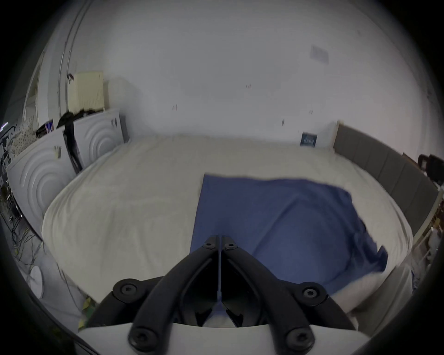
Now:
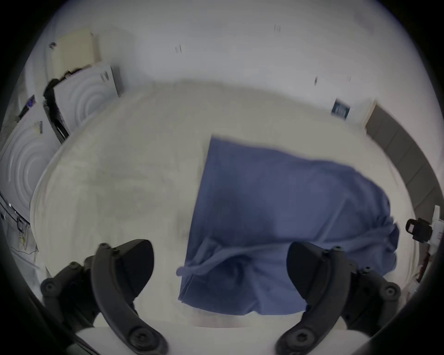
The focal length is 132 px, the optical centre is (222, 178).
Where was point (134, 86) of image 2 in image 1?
[138, 134]
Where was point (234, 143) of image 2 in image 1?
[216, 178]
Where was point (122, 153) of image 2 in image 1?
[145, 185]
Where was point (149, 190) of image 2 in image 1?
[168, 204]
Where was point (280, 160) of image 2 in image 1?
[245, 185]
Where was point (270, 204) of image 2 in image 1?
[238, 207]
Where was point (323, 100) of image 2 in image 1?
[291, 136]
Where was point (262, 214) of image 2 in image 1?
[233, 212]
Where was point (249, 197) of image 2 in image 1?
[225, 205]
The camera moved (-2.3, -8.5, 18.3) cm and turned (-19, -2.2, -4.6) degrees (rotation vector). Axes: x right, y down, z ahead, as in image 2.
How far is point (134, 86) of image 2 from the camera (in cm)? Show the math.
Same point in image 1: (138, 134)
Lens distortion: too large to triangulate
Estimated depth ≈ 81.7 cm
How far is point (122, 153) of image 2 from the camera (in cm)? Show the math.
Same point in image 1: (145, 185)
Lens distortion: too large to triangulate
Estimated depth ≈ 27.4 cm
